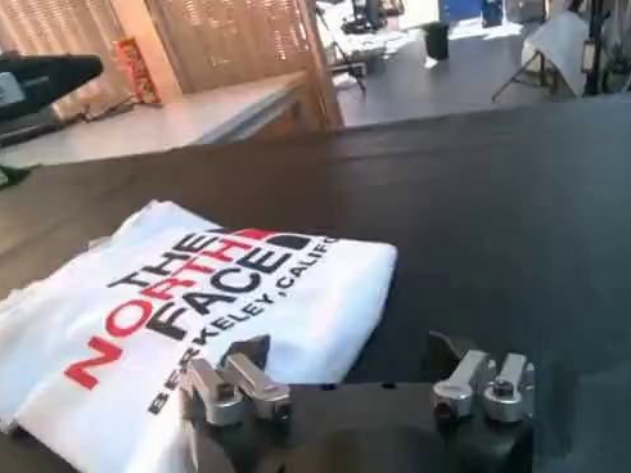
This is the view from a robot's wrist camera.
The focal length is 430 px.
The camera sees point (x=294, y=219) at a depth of 0.42 m.
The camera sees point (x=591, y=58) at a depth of 1.84 m.
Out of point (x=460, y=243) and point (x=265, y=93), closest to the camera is point (x=460, y=243).
